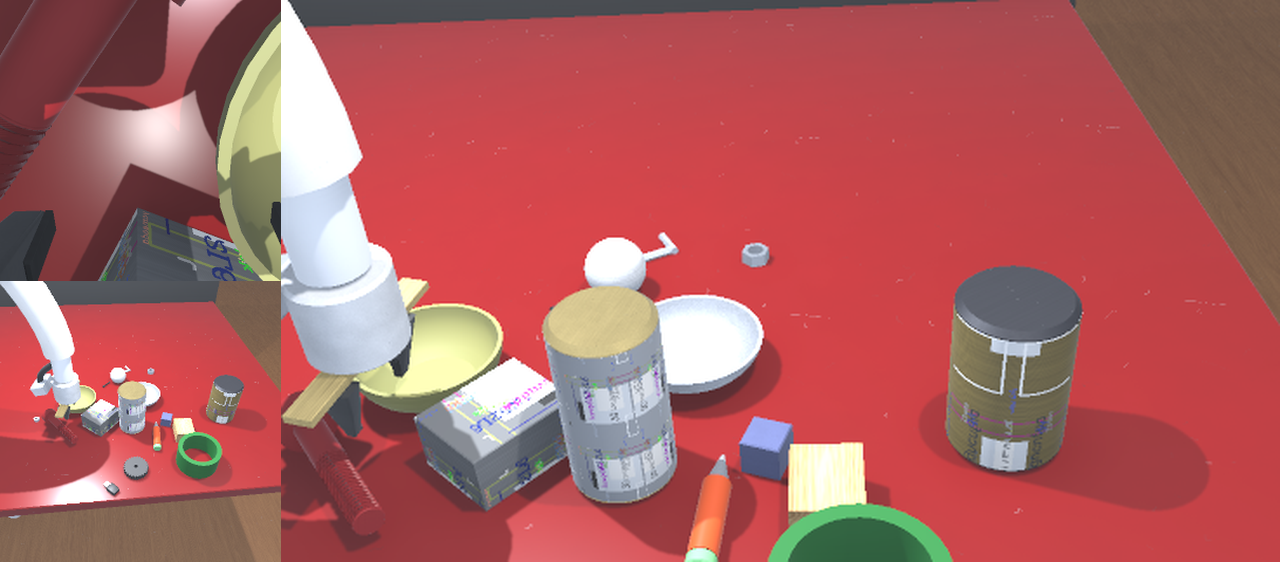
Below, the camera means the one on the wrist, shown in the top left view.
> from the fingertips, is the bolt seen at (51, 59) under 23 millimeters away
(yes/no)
no
